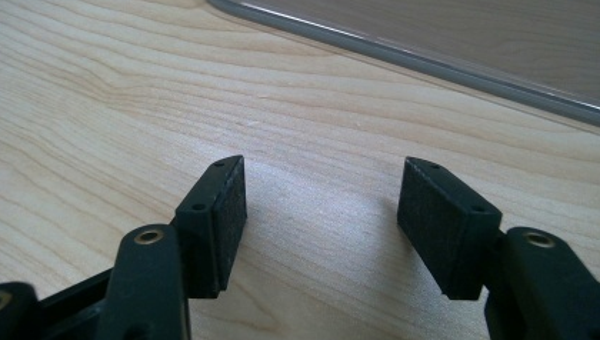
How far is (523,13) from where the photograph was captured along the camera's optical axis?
162 millimetres

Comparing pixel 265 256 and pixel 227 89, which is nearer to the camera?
pixel 265 256

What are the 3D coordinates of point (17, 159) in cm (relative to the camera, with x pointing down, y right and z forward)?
(-0.4, -10.8, 11.7)

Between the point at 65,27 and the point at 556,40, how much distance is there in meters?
0.24

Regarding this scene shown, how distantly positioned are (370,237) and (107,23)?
0.17 metres

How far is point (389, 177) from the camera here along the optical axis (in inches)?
4.53

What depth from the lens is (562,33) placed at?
154 mm

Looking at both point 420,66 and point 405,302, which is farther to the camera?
point 420,66

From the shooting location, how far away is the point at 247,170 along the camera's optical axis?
117 mm

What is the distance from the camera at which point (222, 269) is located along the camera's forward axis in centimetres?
7.2

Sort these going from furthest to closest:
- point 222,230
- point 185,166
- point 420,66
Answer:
point 420,66, point 185,166, point 222,230

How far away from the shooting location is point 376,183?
0.11 m

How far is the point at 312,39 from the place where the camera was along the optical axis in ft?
0.50

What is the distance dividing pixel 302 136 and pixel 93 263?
8.4 cm

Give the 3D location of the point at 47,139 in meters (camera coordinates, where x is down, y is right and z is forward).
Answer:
(-0.012, -0.101, 0.122)

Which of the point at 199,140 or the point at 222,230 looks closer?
the point at 222,230

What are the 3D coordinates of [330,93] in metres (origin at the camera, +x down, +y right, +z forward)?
(-0.033, 0.013, 0.135)

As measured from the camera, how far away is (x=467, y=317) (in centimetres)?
9.2

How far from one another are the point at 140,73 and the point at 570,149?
0.18 m

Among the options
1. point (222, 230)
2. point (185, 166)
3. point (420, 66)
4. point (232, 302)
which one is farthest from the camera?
point (420, 66)

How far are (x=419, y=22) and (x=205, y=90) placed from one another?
4.41 inches

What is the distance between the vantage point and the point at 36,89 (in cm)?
13.5

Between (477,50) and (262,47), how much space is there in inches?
4.06
